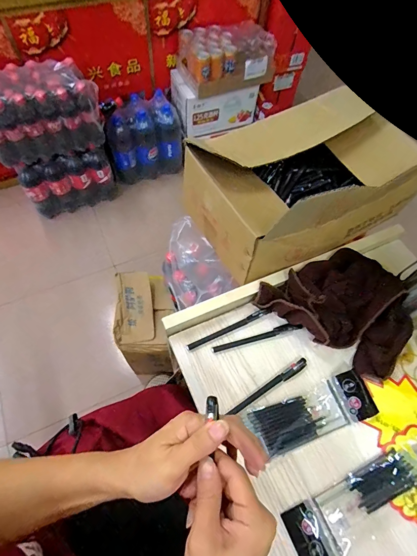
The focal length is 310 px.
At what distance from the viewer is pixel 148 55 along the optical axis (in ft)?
3.83

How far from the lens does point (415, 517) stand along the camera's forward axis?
0.37 metres

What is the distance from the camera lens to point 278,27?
1.21 meters

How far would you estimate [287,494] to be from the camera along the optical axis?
37.4 centimetres

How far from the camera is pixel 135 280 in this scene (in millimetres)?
854

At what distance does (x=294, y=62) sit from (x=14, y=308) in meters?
1.52

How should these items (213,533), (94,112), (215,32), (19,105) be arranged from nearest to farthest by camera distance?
(213,533), (19,105), (94,112), (215,32)

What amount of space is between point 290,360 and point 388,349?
0.14 m

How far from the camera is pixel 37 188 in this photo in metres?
1.19

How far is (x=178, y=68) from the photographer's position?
3.948 feet

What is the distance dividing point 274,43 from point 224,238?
1.03m

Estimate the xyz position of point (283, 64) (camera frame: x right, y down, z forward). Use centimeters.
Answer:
(31.9, -90.8, 131.5)

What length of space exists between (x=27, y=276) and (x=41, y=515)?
1.18 meters

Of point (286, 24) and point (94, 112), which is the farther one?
point (286, 24)

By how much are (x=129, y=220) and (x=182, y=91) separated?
561 mm

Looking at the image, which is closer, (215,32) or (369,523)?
(369,523)

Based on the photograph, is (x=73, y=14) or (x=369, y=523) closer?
(x=369, y=523)

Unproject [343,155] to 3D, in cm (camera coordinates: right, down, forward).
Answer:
(23.2, -21.0, 53.4)

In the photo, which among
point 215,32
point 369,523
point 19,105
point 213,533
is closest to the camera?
point 213,533

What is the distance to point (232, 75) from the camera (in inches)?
45.67

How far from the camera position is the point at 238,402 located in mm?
421

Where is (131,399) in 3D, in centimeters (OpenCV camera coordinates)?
(-14.9, 23.7, 60.4)

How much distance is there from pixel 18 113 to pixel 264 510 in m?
1.14
